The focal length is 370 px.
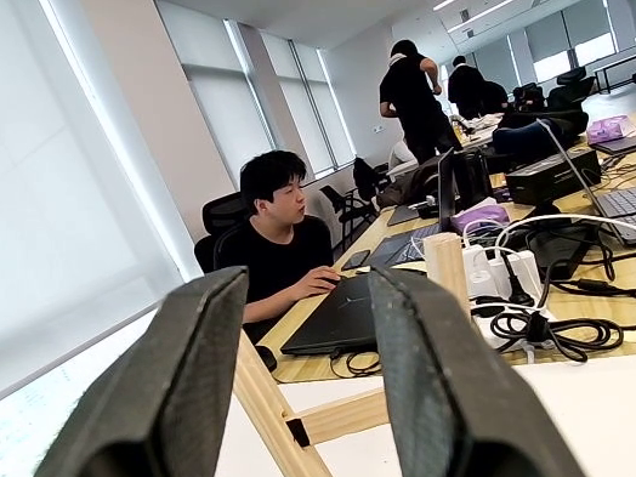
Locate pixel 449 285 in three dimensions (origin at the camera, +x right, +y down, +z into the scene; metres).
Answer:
(0.090, 0.033, 0.254)

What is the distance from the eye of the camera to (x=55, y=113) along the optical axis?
1603 millimetres

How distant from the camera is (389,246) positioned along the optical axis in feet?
3.98

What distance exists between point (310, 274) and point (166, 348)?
3.288 feet

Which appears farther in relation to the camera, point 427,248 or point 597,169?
point 597,169

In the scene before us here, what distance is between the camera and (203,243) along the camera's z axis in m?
1.63

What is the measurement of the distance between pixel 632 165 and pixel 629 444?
3.506 feet

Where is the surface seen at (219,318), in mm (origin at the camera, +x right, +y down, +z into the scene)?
(-21, 17, 76)

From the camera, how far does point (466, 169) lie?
111.3cm

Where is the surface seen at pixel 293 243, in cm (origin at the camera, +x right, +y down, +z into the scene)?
(-8.8, 1.8, 128.8)

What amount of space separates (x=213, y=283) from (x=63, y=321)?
5.437 ft

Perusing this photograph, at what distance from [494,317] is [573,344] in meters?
0.09

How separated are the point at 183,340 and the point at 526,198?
4.079 feet

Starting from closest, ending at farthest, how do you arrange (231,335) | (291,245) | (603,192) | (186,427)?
(186,427), (231,335), (603,192), (291,245)

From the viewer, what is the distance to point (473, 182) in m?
1.12

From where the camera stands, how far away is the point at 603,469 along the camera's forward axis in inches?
11.83

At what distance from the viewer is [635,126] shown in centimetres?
149.2

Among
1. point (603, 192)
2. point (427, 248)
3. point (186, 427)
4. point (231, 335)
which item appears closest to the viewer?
point (186, 427)

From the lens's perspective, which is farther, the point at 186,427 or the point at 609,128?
the point at 609,128

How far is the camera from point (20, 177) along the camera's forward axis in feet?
4.63

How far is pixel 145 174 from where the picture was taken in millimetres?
1695

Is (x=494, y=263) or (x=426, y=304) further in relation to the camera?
(x=494, y=263)

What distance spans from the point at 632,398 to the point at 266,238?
40.65 inches
